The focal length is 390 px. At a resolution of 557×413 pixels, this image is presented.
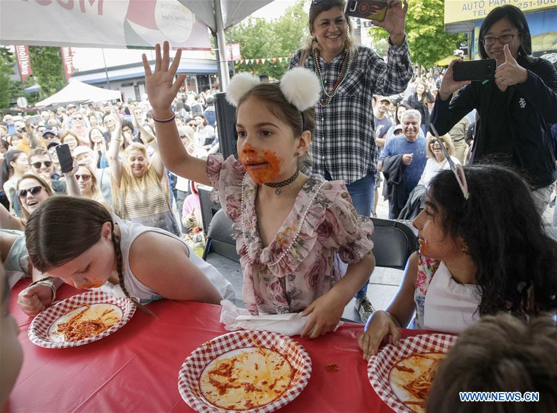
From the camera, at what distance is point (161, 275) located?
4.85 feet

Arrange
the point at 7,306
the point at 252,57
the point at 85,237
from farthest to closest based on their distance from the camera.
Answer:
1. the point at 252,57
2. the point at 85,237
3. the point at 7,306

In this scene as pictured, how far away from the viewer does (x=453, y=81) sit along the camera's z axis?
2090mm

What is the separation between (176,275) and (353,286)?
67cm

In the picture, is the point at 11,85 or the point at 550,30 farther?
the point at 11,85

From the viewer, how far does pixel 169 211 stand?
12.8ft

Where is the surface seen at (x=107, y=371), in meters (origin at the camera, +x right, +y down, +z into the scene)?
(-0.50, 0.48, 1.13)

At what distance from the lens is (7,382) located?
409 millimetres

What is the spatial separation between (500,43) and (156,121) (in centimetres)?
181

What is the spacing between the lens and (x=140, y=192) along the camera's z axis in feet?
12.4

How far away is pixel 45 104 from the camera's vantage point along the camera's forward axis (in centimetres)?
1516

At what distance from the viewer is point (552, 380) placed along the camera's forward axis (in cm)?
48

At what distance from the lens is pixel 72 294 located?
1734mm

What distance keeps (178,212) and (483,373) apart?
5771mm

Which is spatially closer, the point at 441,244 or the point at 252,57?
the point at 441,244

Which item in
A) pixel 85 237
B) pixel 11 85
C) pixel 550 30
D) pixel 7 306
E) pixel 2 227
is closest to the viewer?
pixel 7 306

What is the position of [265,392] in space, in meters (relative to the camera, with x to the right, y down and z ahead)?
(-0.03, 0.48, 1.00)

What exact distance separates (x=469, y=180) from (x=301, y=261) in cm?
60

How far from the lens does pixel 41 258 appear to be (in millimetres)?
1329

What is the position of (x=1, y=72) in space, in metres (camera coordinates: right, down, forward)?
(-15.23, -7.38, 21.31)

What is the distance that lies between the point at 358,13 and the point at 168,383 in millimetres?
2007

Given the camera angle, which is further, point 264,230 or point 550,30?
point 550,30

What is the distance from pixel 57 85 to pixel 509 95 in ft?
89.3
